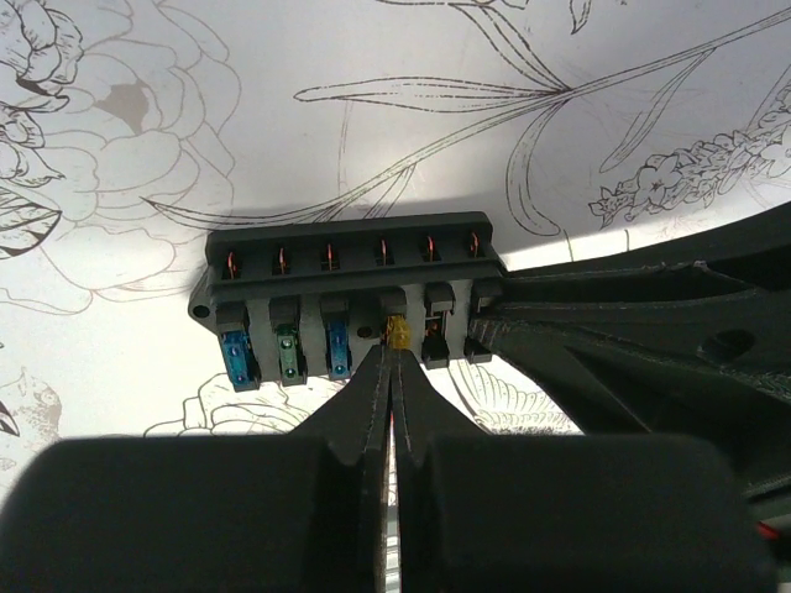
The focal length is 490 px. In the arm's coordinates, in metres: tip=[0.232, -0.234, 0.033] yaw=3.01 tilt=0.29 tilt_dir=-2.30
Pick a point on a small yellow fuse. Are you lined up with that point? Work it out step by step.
Small yellow fuse: pixel (399, 330)
Spot straight below the gripper: (372, 338)
Offset right in the image ≈ 0.007 m
Offset up in the image ≈ 0.007 m
Image right, in the arm's axes = (cos(yaw), sin(yaw)) = (cos(3.01), sin(3.01)) = (-0.991, 0.131)
Image up, in the arm's axes = (-sin(yaw), cos(yaw)) = (-0.131, -0.991)
Move = offset right × image right + offset up × image up = 0.007 × (-0.991, 0.131) + 0.007 × (-0.131, -0.991) = (-0.008, -0.006) m
Goal = tip + move = (0.232, -0.234) + (-0.008, -0.006) = (0.224, -0.240) m
Distance to move = √((-0.008)² + (-0.006)²) = 0.010 m
Lined up (within 0.02 m)? 0.010 < 0.02, so yes
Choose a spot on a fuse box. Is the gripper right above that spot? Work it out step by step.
Fuse box: pixel (354, 266)
Spot straight below the gripper: (372, 338)
Offset right in the image ≈ -0.004 m
Offset up in the image ≈ 0.022 m
Image right, in the arm's axes = (cos(yaw), sin(yaw)) = (cos(3.01), sin(3.01)) = (-0.991, 0.131)
Image up, in the arm's axes = (-sin(yaw), cos(yaw)) = (-0.131, -0.991)
Move = offset right × image right + offset up × image up = -0.004 × (-0.991, 0.131) + 0.022 × (-0.131, -0.991) = (0.001, -0.022) m
Goal = tip + move = (0.232, -0.234) + (0.001, -0.022) = (0.233, -0.256) m
Distance to move = √(0.001² + (-0.022)²) = 0.022 m
Lined up (within 0.02 m)? 0.022 ≥ 0.02, so no
